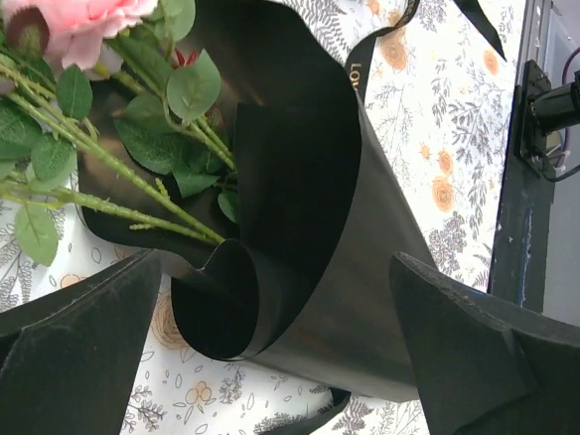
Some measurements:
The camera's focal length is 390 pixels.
Tell me which of the surface at x=341, y=46 and the surface at x=42, y=88 is more distant from the lens. Answer: surface at x=341, y=46
How far does the camera sit from the surface at x=466, y=61 (metres)? No need to be exact. Digits only. Answer: 0.53
How far back from the lens is the surface at x=487, y=184 (metres)? No need to be exact. Digits only. Answer: 0.51
How far away from the viewer does the surface at x=266, y=334 sit (metres)? No need to be exact. Digits only. Answer: 0.18
Determine whether the surface at x=547, y=254 or the surface at x=363, y=45 is closer to the camera. Answer: surface at x=363, y=45
How far apart are the surface at x=363, y=45 and the surface at x=466, y=61 in real space, point to point (metres)? No need to be exact. Digits only. Answer: 0.20
